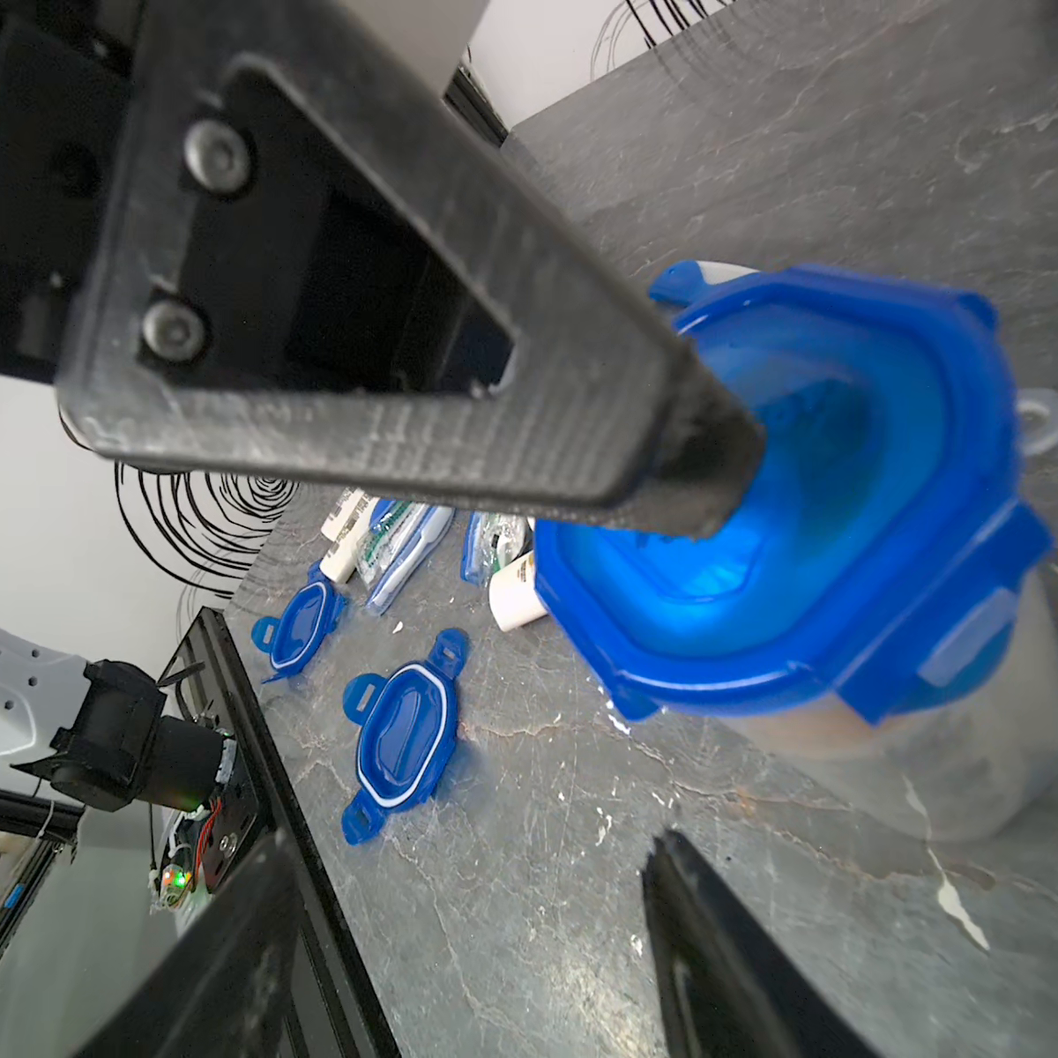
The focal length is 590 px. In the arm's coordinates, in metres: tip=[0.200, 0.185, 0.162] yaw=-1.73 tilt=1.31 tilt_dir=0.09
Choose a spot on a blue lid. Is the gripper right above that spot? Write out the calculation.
Blue lid: at (872, 541)
Where the gripper would land: (825, 983)
Offset right in the picture ≈ 0.068 m
Offset up in the picture ≈ 0.028 m
Picture right, in the arm's axes = (cos(yaw), sin(yaw)) = (cos(-1.73), sin(-1.73)) = (-0.159, -0.987)
Picture up, in the arm's axes = (-sin(yaw), cos(yaw)) = (0.987, -0.159)
Move = offset right × picture right + offset up × picture up = 0.068 × (-0.159, -0.987) + 0.028 × (0.987, -0.159) = (0.017, -0.072) m
Goal = tip + move = (0.200, 0.185) + (0.017, -0.072) = (0.217, 0.113) m
Distance to move = √(0.017² + (-0.072)²) = 0.074 m
Lined up (within 0.02 m)? 0.074 ≥ 0.02, so no
